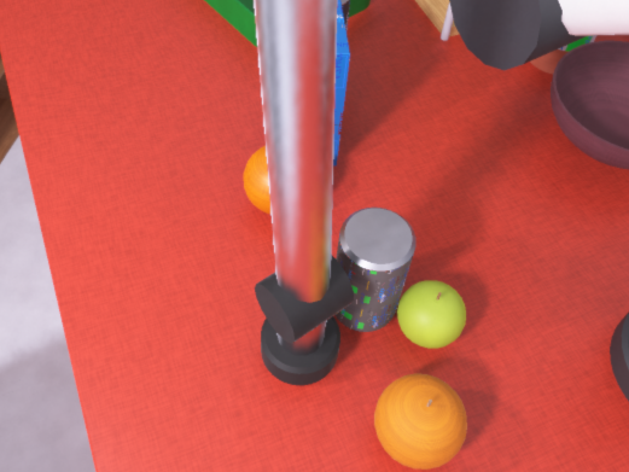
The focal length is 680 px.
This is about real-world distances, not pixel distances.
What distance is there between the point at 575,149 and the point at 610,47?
13.8 centimetres

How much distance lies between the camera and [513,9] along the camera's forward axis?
0.540 m

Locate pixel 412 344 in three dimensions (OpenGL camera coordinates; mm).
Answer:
(94, -104, -661)

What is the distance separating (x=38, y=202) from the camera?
731mm

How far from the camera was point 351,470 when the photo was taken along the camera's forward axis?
59.2cm

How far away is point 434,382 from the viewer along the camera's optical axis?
57.1 centimetres

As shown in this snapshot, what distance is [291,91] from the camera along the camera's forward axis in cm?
36.6

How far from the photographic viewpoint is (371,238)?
0.579 m

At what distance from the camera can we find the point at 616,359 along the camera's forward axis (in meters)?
0.646

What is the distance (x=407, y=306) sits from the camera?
0.630 metres

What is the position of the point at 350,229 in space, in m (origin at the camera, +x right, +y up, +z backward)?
(0.031, 0.005, -0.583)

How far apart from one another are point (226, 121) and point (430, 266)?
0.301 meters

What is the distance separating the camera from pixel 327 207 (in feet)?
1.502

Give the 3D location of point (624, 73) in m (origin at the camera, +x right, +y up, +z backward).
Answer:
(0.388, 0.204, -0.847)
